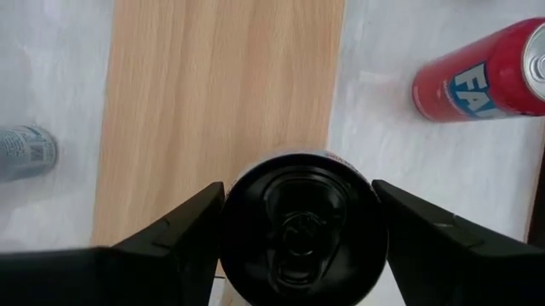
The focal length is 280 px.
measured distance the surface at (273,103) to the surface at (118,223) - 0.174 meters
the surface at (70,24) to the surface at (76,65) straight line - 0.040 meters
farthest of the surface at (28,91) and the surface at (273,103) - the surface at (28,91)
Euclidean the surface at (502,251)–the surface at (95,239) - 0.284 meters
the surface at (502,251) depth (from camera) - 0.062 meters
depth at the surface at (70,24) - 0.275 meters
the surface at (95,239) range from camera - 0.245 meters
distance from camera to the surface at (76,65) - 0.278 meters
